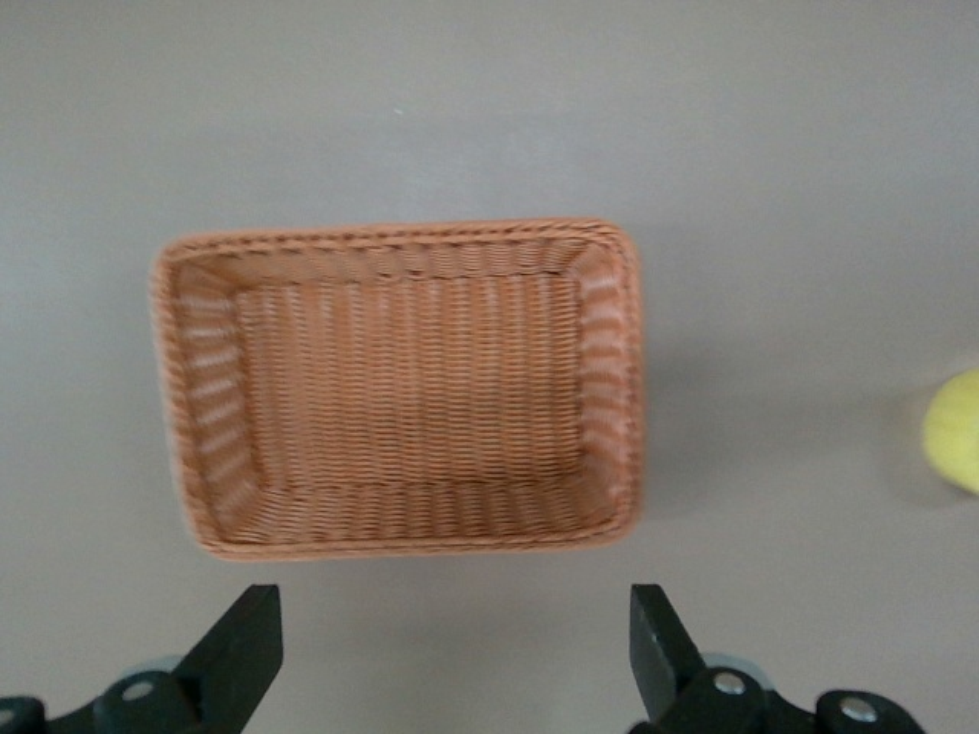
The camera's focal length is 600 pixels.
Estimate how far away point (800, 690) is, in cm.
53.5
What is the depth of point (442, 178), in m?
0.464
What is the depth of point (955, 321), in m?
0.486
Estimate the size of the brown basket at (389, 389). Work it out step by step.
True size ≈ 33.8 cm
Edges: (168, 398), (640, 381)
Size in pixels = √((640 − 168)² + (398 − 381)²) = 472 px
